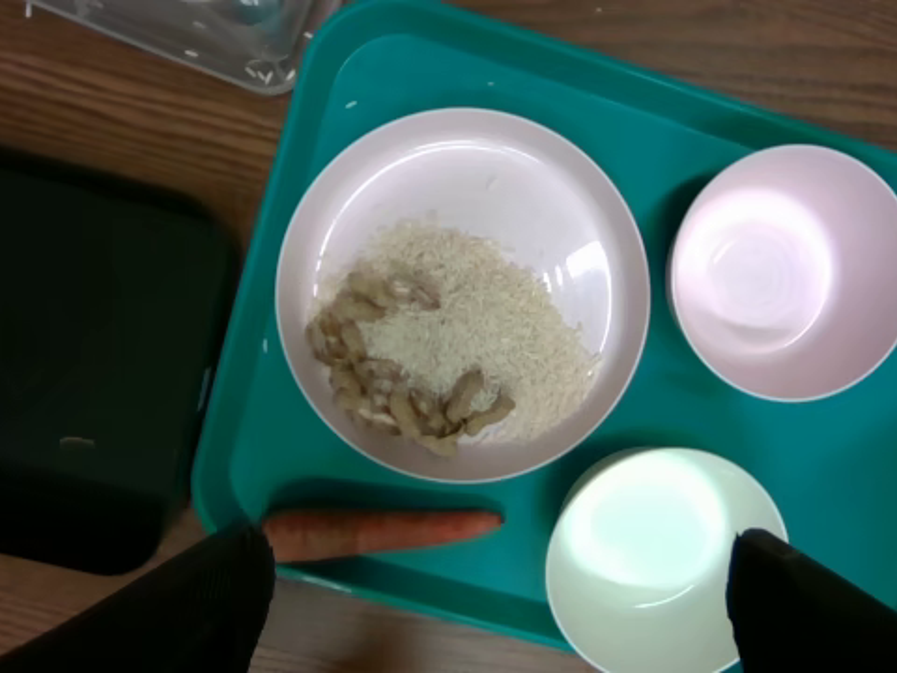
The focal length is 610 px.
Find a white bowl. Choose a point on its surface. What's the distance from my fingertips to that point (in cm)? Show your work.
Where the fingertips would meet: pixel (496, 553), depth ≈ 9.5 cm
White bowl: pixel (793, 277), depth ≈ 32.4 cm
Forward = object depth − fingertip depth = 32.4 − 9.5 = 22.9 cm
Right of the fingertips ≈ 15.7 cm
Down from the fingertips ≈ -6.6 cm
Straight-line distance = √(forward² + right² + down²) = √(22.9² + 15.7² + (-6.6)²) = 28.5 cm
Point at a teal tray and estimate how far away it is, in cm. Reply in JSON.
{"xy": [871, 458], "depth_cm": 33.9}
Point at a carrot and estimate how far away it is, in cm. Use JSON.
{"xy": [311, 533], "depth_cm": 30.0}
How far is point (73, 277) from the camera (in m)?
0.31
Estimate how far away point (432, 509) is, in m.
0.33
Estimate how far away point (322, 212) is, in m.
0.30
